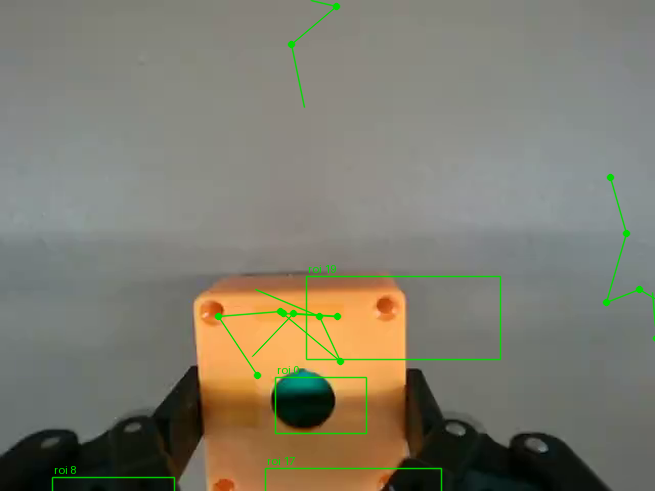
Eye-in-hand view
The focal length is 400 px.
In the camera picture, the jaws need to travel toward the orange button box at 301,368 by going up.
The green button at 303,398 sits 5.4 inches from the camera.
